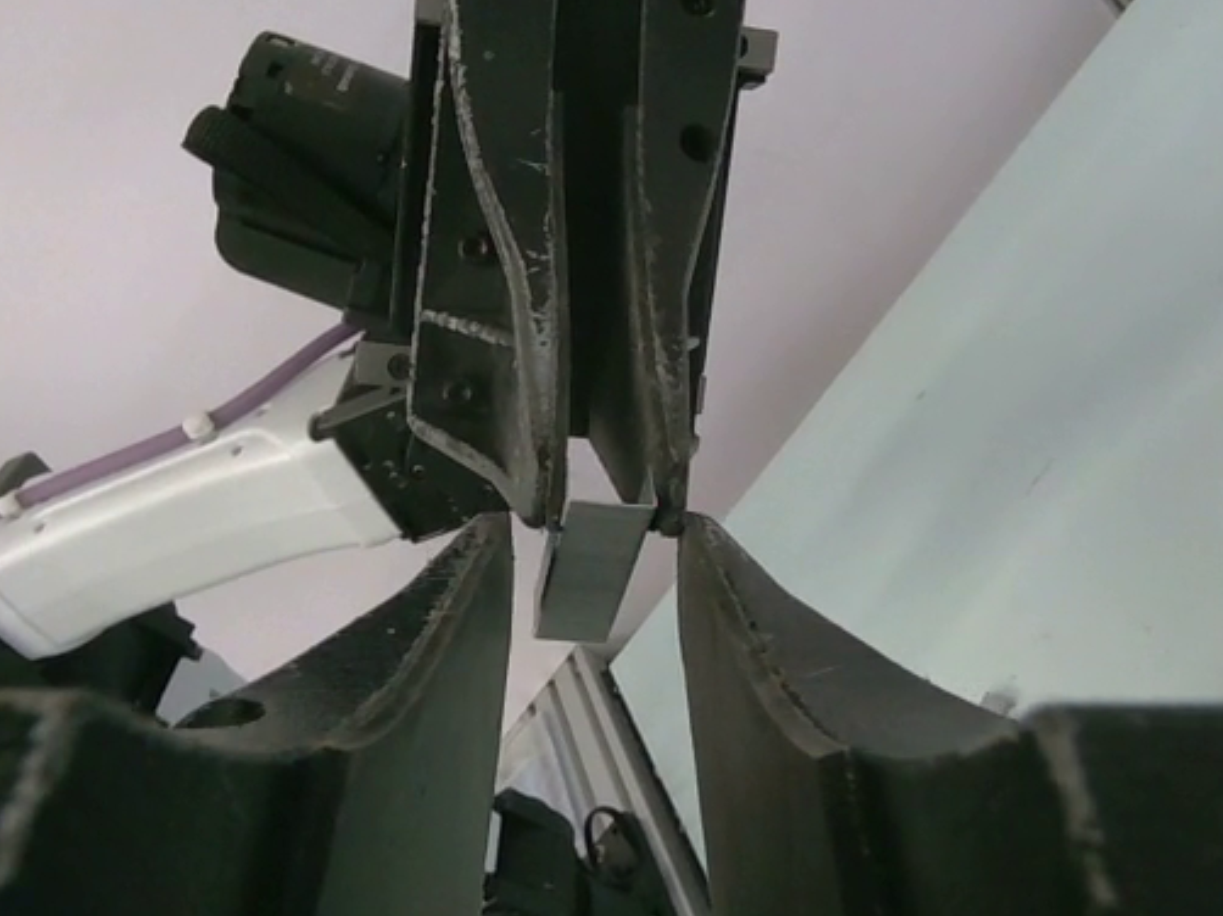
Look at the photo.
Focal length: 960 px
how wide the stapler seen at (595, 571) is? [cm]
About 1.4cm.
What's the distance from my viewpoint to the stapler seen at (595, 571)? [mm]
About 153mm.
